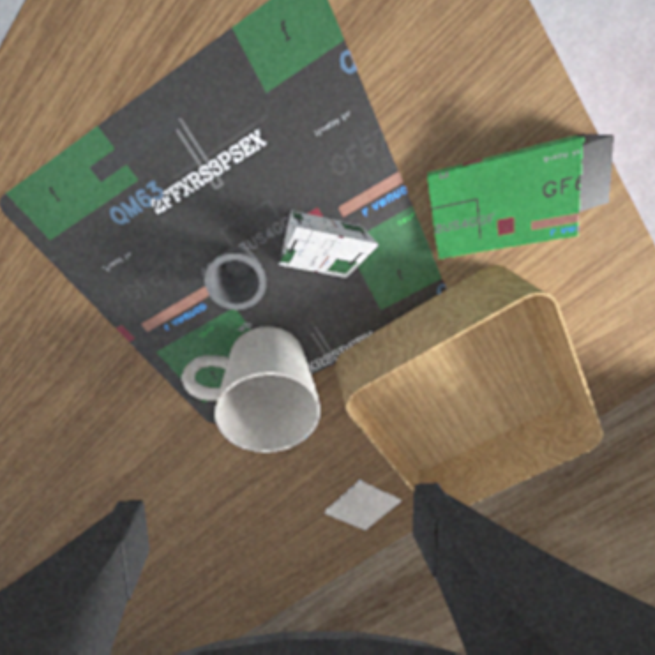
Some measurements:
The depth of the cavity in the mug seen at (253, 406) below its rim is 7.9 cm.
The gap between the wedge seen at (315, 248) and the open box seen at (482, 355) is 7.2 cm.
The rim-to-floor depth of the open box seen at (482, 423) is 6.2 cm.
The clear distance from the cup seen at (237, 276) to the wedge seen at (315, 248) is 2.1 cm.
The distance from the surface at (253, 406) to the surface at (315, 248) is 17.5 cm.
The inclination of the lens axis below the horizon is 58°.
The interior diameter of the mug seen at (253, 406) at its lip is 8.5 cm.
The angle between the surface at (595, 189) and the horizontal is 0°.
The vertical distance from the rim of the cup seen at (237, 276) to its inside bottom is 4.1 cm.
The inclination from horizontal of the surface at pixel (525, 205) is 22°.
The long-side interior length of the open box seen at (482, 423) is 22.6 cm.
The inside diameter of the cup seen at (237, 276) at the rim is 3.9 cm.
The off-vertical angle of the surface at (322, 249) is 43°.
